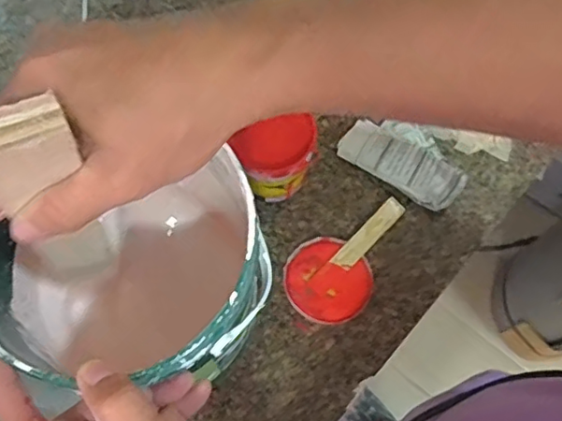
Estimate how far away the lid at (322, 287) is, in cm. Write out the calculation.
Opposite edges: (282, 281), (373, 281)
Actual size ≈ 8.2 cm
Apparent size = 373 − 282 = 91 px
Focal length ≈ 580 px
Depth = focal length × actual size ÷ apparent size = 580 × 8.2 ÷ 91 = 52.3 cm
